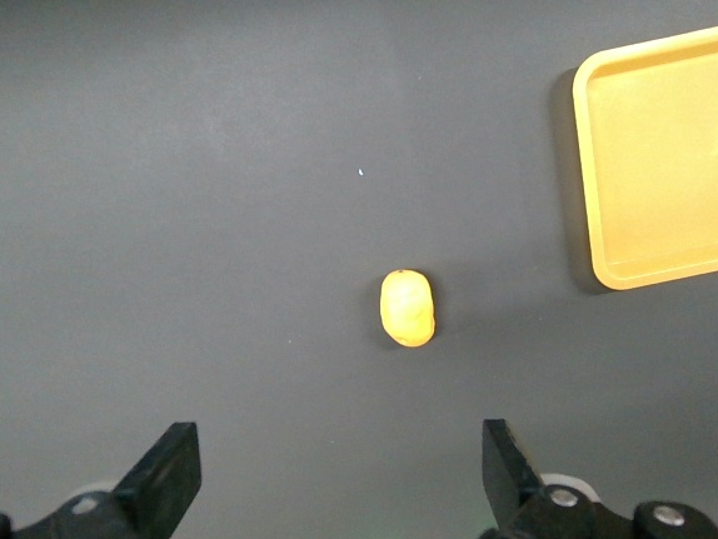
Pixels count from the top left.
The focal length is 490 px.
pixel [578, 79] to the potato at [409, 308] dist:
300 millimetres
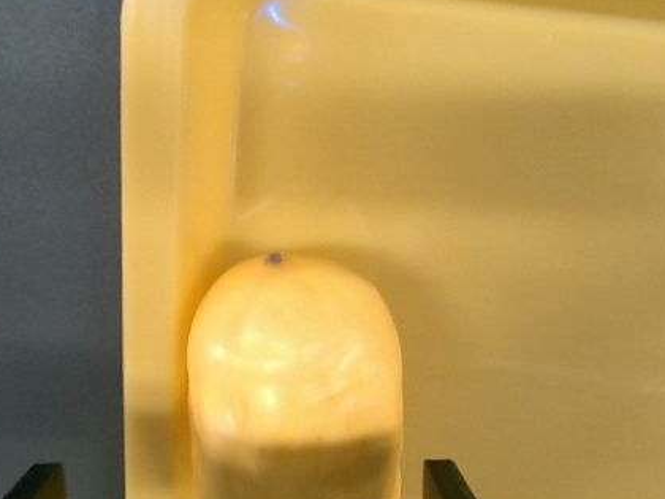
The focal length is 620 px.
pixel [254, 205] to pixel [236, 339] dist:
43 millimetres
